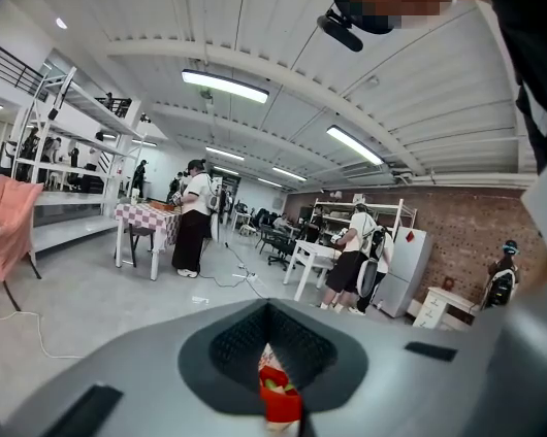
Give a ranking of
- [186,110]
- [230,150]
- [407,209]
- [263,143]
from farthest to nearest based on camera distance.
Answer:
[230,150], [263,143], [186,110], [407,209]

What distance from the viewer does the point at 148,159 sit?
395.5 centimetres

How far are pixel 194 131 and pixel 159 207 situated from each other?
322.5 cm

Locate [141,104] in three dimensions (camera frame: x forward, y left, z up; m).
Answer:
(2.039, 2.488, 2.246)

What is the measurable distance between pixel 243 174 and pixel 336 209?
2.920 m

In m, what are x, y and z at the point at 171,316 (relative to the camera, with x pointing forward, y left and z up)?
(1.017, 0.847, -0.828)

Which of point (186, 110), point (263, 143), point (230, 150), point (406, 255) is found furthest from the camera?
point (230, 150)

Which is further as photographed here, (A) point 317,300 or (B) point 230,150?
(B) point 230,150

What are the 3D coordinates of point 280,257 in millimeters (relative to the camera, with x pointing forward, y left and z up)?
(3550, -160, -901)

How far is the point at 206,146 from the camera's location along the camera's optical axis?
403.8cm

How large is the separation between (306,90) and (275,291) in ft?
8.629

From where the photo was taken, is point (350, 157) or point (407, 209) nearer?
point (407, 209)

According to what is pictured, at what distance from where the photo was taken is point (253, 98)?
1.702m

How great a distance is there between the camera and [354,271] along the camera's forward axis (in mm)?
1529

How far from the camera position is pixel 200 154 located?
4247 mm

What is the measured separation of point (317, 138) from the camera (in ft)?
9.704

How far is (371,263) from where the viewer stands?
1482 millimetres

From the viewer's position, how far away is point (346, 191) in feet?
14.297

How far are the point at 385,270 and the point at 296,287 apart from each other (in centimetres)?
136.0

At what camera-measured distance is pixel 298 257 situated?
2260 millimetres

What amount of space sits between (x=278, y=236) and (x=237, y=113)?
2.769 meters

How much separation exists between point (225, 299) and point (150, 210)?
126.6 centimetres

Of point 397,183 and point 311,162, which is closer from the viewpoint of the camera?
point 397,183
